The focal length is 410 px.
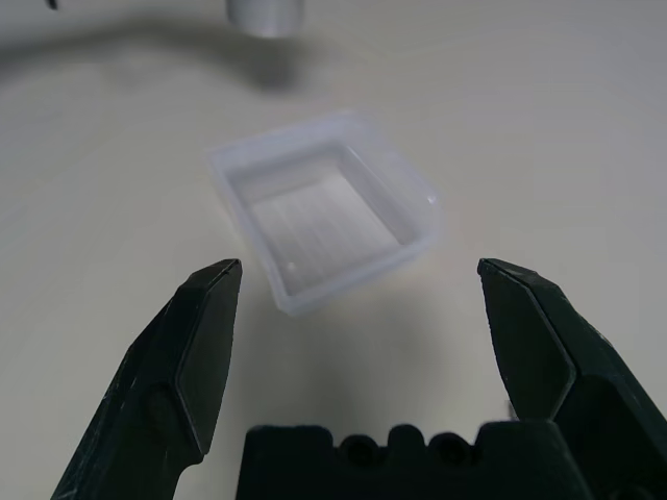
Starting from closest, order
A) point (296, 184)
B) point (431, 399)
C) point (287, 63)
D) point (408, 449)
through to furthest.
point (408, 449) → point (431, 399) → point (296, 184) → point (287, 63)

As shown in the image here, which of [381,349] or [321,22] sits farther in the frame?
[321,22]

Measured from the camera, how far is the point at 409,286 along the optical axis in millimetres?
231

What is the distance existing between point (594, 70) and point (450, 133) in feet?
0.626

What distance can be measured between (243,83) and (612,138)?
31.6 centimetres

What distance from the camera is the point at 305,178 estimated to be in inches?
11.31

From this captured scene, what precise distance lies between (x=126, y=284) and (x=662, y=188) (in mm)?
357

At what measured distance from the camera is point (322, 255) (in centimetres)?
24.0

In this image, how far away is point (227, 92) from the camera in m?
0.370

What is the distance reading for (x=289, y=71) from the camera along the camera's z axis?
0.393 metres

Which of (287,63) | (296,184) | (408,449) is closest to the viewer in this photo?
(408,449)

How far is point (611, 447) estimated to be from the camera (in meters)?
0.072

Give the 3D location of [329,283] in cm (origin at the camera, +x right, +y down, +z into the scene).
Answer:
(0.2, 2.0, 23.0)

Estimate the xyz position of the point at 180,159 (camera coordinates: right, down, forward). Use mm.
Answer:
(-109, -66, 305)

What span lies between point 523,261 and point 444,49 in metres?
0.281

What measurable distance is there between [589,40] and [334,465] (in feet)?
1.752

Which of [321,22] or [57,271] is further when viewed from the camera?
[321,22]

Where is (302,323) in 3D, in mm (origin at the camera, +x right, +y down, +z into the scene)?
(-13, 39, 216)

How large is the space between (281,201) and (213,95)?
6.26 inches

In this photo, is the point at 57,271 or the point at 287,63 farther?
the point at 287,63

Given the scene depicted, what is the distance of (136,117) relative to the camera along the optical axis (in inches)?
13.59

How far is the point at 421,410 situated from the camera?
18.6cm

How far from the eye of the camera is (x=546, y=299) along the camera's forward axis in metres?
0.095
